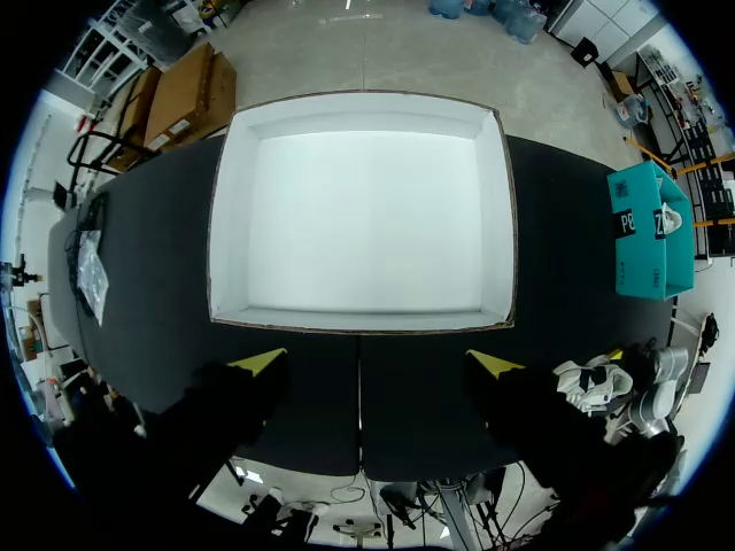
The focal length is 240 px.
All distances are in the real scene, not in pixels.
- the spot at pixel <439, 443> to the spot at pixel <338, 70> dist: 1733 millimeters
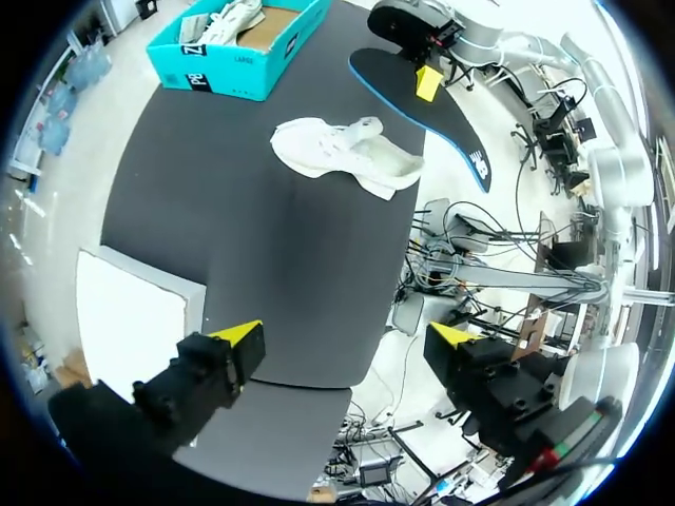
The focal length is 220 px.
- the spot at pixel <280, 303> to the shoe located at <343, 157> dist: 291 millimeters
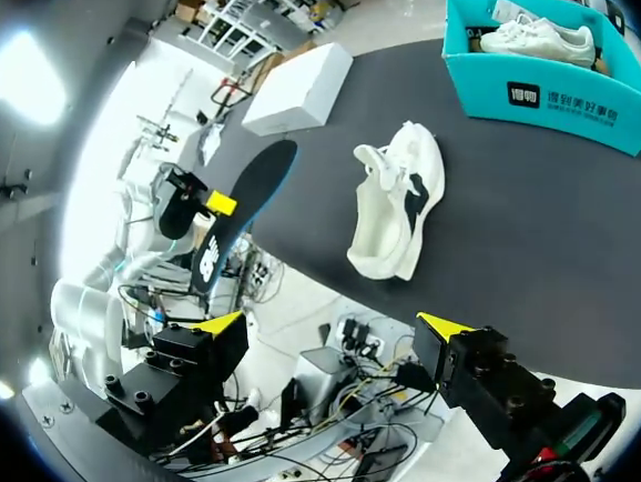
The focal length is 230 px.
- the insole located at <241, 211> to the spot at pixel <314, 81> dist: 473 millimeters
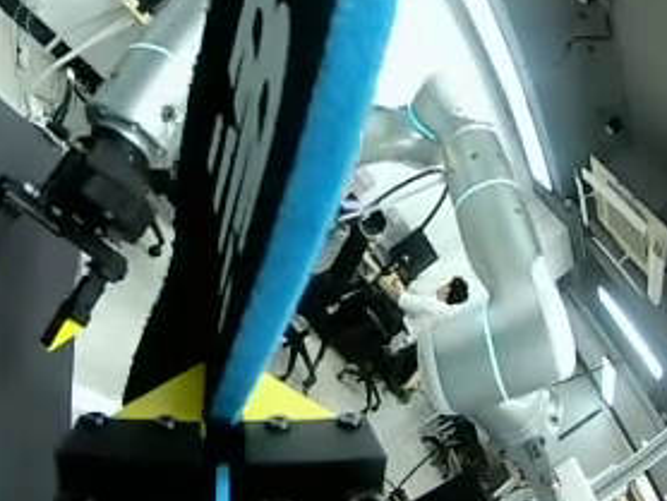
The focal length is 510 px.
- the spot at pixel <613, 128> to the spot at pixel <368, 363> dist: 3371 millimeters
